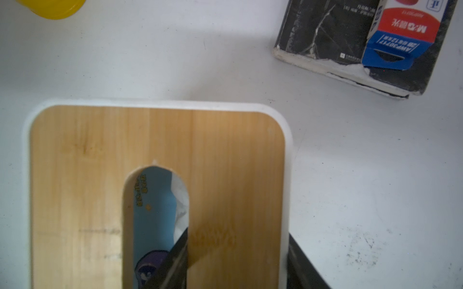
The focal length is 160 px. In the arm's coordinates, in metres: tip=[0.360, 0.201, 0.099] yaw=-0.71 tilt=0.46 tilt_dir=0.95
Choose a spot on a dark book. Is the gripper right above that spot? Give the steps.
Dark book: pixel (325, 27)
Where the gripper would land: (234, 236)
Error right in the picture ≈ 0.089 m
Error up in the picture ≈ 0.161 m
Picture right, in the arm's axes = (cos(yaw), sin(yaw)) = (cos(-0.71), sin(-0.71)) = (0.758, -0.652)
Picture up, in the arm's axes = (-sin(yaw), cos(yaw)) = (0.652, 0.758)
Move = error right × picture right + error up × picture up = 0.089 × (0.758, -0.652) + 0.161 × (0.652, 0.758) = (0.172, 0.064) m
New position = tip + move = (0.360, 0.201) + (0.172, 0.064) = (0.532, 0.265) m
Distance to move = √(0.172² + 0.064²) = 0.184 m
Lined up (within 0.02 m)? 0.184 ≥ 0.02, so no
